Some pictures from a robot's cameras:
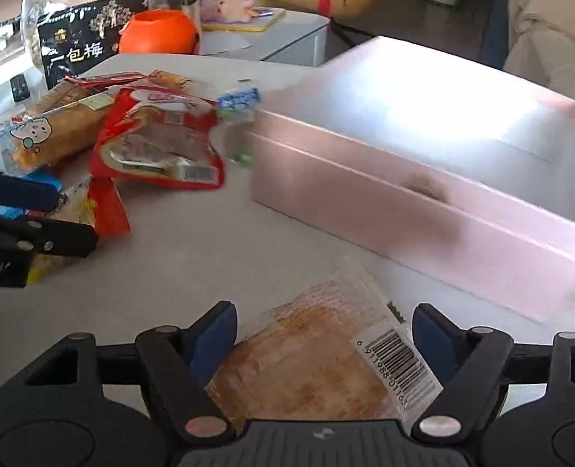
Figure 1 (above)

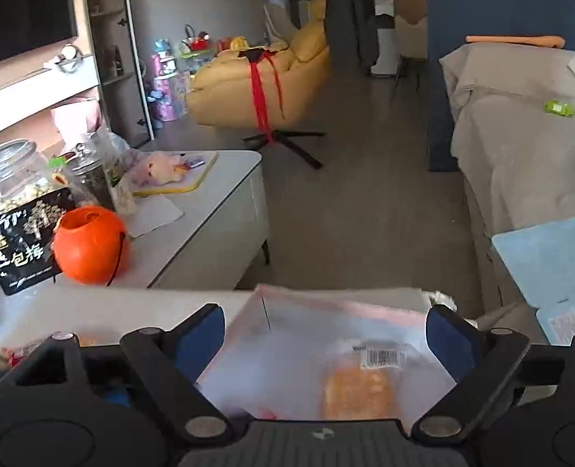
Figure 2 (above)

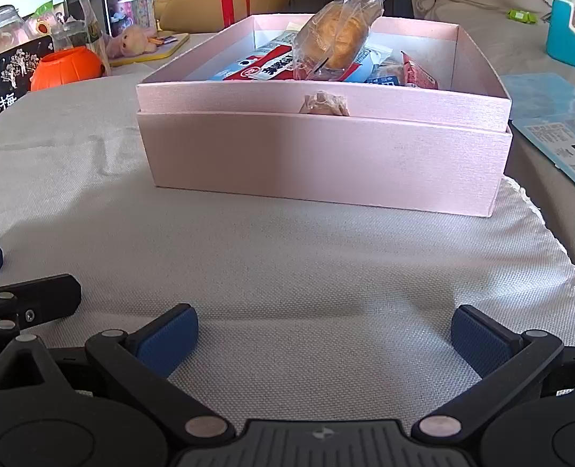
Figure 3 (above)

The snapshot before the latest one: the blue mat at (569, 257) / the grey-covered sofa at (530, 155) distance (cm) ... 43
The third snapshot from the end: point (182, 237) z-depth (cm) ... 23
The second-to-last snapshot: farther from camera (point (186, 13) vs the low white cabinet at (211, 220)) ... point (186, 13)
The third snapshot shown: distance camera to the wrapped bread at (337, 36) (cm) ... 19
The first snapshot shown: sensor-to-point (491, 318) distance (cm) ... 19
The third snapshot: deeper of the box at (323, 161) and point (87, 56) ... point (87, 56)
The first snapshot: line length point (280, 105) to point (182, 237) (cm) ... 10
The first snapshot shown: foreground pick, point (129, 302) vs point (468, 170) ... point (129, 302)
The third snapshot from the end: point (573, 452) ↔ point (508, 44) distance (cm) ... 190
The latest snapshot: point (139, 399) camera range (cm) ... 6
